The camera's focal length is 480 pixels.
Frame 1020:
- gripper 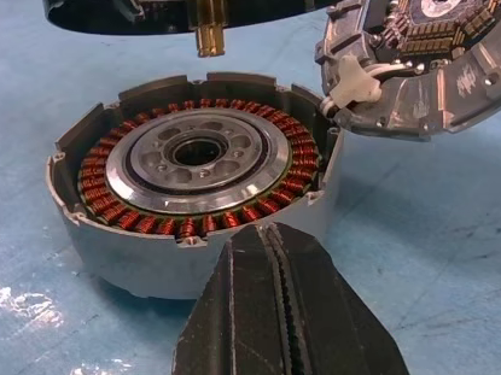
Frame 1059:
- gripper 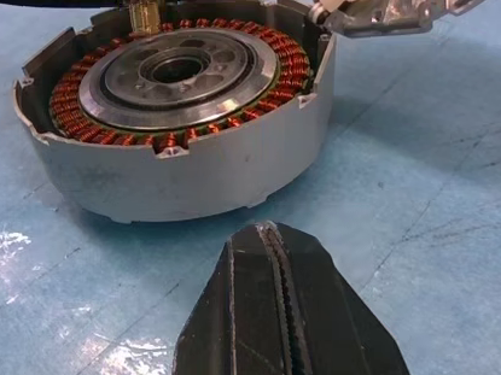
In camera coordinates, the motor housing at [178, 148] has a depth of 0.111 m.
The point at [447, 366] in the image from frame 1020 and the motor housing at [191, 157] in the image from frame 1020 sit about 0.099 m from each other.
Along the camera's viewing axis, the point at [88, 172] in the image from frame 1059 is 0.115 m out.
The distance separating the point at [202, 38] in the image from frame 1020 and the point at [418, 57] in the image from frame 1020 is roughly 0.065 m.
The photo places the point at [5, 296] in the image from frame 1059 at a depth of 0.125 m.
